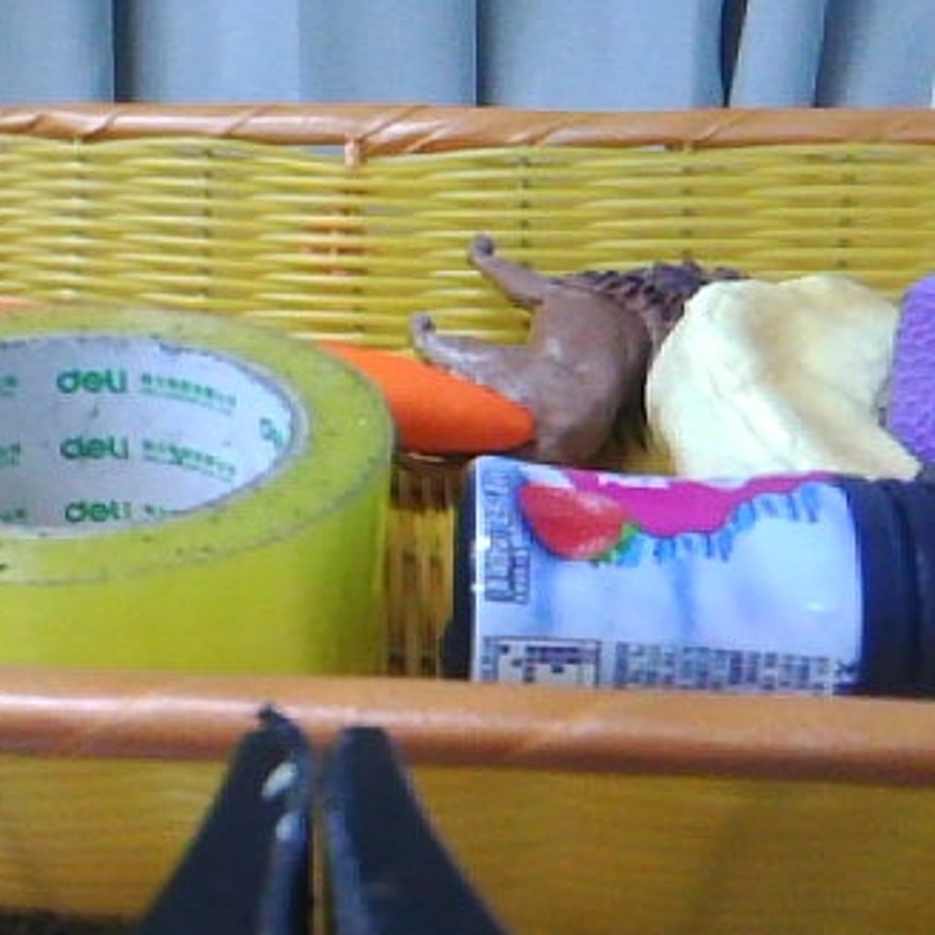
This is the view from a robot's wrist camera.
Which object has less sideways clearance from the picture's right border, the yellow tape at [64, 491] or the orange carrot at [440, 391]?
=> The orange carrot
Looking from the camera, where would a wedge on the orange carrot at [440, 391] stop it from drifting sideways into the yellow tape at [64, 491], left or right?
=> Left
